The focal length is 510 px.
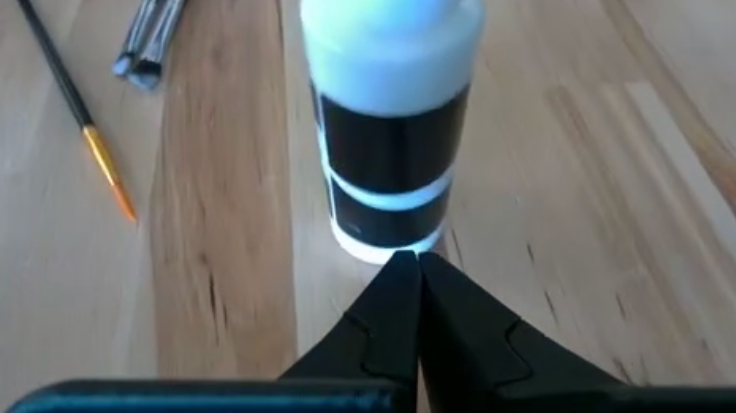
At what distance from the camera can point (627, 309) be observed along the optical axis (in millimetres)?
137

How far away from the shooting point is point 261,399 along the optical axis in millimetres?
35

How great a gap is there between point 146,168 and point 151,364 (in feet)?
0.217

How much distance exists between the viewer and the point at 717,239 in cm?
14.8

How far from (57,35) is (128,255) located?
0.118 meters

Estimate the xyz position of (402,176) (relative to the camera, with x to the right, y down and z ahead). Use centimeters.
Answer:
(0.7, -0.6, 10.7)

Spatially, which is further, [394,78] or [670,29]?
[670,29]

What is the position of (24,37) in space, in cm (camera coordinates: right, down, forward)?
(-14.1, -6.9, 20.7)

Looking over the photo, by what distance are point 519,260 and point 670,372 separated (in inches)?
1.79

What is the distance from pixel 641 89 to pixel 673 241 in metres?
0.064

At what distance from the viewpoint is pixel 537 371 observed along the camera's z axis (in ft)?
0.200

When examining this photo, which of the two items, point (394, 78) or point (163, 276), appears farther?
point (163, 276)

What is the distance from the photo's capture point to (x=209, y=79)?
0.625ft

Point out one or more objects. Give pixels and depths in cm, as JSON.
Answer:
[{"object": "white-capped bottle", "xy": [388, 81], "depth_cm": 8.7}]

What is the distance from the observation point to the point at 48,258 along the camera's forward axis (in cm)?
14.9

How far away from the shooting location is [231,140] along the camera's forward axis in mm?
174

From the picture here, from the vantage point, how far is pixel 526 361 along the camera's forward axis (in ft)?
0.207

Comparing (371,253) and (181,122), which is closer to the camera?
(371,253)
